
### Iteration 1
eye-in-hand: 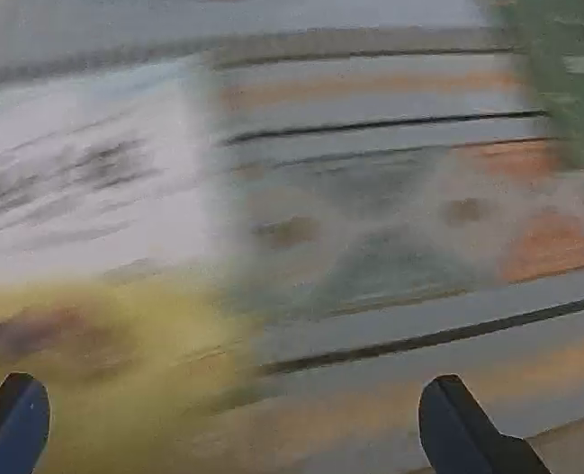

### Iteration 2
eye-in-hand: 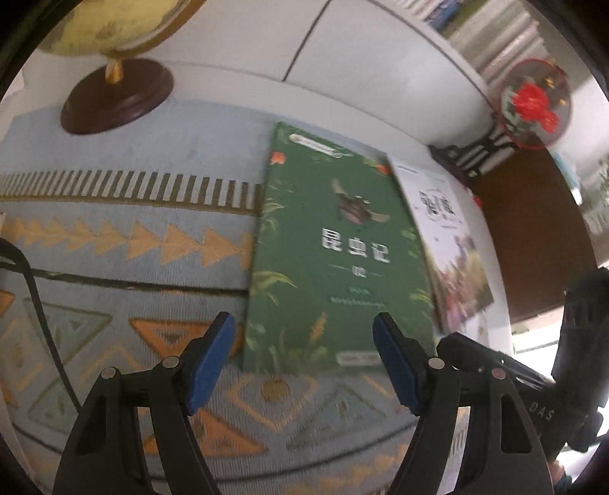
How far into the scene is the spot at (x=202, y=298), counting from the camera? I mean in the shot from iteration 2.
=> 0.130 m
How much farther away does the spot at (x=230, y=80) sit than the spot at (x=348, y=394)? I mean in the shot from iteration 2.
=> 0.074 m
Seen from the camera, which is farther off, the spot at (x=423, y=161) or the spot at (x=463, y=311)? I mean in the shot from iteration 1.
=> the spot at (x=423, y=161)
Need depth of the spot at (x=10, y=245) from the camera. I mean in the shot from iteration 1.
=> 0.206 m
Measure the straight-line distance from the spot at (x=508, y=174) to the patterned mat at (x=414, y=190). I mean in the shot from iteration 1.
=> 0.062 m
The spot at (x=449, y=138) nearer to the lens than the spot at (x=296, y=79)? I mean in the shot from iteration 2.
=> no
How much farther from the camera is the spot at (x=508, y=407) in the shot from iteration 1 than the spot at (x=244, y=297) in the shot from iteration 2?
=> 0.090 m
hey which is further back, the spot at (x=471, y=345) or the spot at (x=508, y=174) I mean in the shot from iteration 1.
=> the spot at (x=508, y=174)
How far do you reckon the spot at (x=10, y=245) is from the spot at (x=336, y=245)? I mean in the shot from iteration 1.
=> 0.149 m
